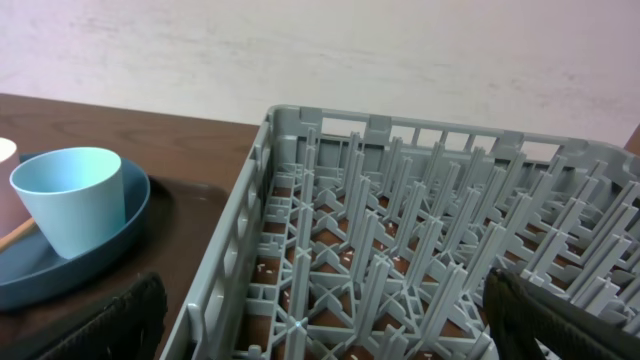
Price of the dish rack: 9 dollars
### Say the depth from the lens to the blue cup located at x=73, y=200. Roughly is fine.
Around 0.25 m

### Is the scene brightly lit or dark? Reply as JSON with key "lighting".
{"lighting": "brightly lit"}

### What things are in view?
A grey dish rack, a light blue cup, part of a pinkish cup, a wooden stick and a dark blue dish are on a brown wooden table by a pale wall, with black gripper fingers at the edges.

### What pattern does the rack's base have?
An open lattice

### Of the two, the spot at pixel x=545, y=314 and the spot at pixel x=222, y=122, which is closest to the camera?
The spot at pixel x=545, y=314

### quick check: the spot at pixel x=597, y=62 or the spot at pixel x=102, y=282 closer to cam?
The spot at pixel x=102, y=282

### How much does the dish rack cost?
The dish rack costs 9 dollars.

